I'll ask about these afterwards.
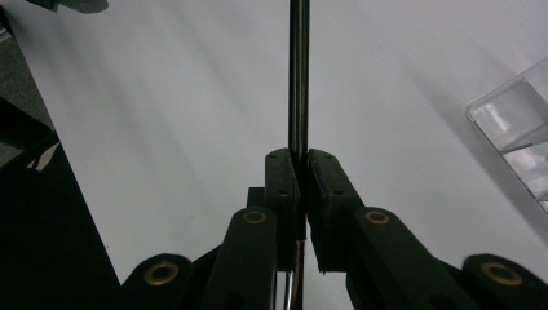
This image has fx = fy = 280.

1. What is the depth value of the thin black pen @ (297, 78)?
84 millimeters
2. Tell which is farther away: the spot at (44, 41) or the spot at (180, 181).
the spot at (44, 41)
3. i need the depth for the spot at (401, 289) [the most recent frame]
47 millimeters
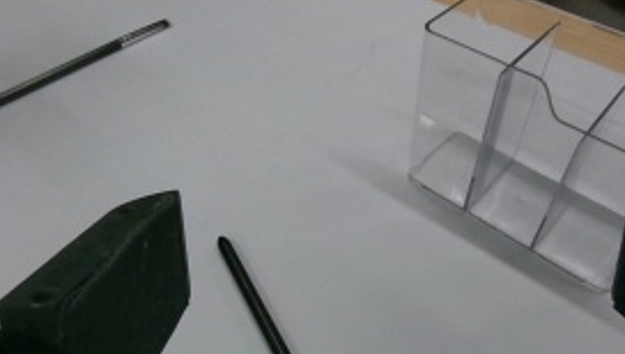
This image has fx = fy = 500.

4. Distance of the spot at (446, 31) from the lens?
240 millimeters
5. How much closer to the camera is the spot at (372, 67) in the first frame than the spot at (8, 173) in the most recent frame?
82 millimeters
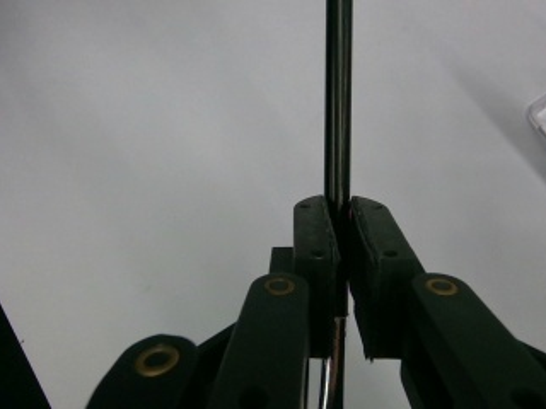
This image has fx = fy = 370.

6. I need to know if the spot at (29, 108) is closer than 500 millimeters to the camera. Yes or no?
yes
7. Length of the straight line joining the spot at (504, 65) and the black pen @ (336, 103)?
182 millimeters
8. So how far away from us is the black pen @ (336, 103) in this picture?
84 millimeters
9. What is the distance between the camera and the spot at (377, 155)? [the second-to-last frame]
314 millimeters
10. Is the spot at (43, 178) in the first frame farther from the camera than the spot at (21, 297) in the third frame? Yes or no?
yes
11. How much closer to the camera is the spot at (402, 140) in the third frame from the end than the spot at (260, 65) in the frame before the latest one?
166 millimeters
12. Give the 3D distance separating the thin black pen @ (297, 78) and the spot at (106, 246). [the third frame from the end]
219 millimeters
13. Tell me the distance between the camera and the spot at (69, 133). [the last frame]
233 millimeters
